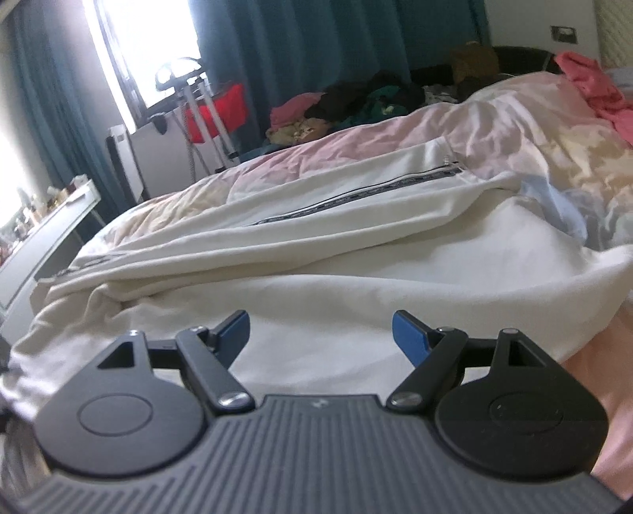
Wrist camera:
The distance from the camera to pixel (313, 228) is 14.8in.
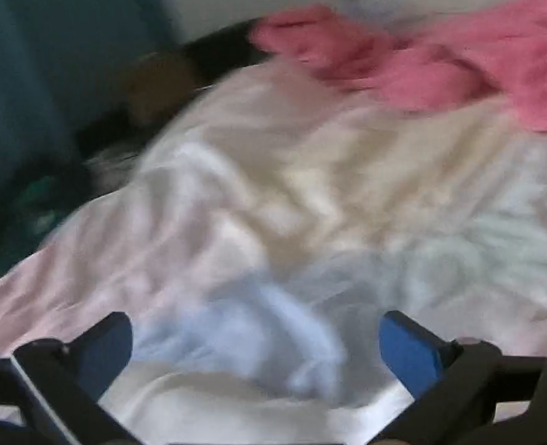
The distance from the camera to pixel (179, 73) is 57.1in.
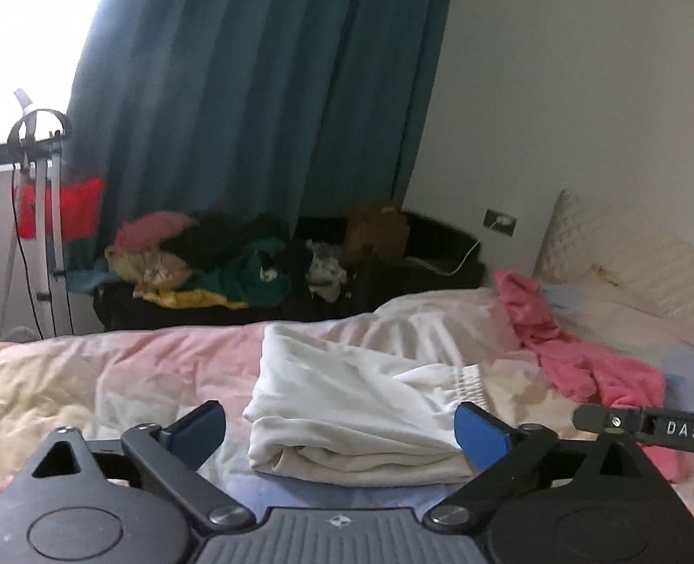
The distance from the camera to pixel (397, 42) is 65.7in.
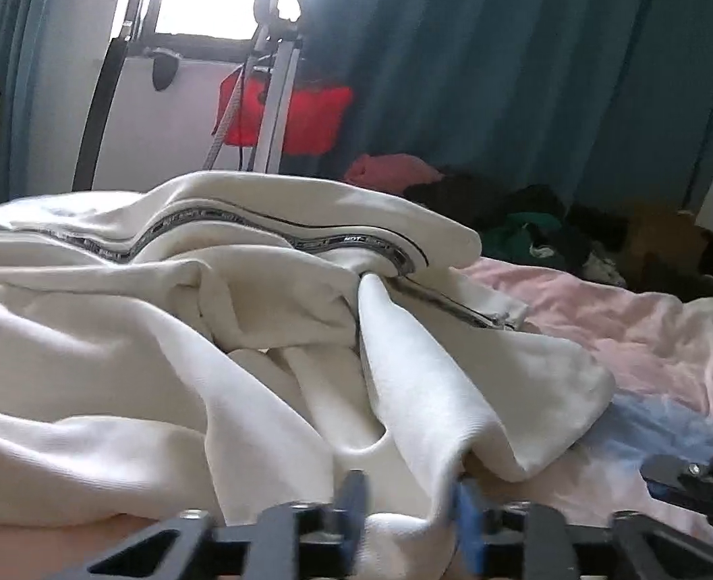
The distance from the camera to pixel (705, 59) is 57.6in.
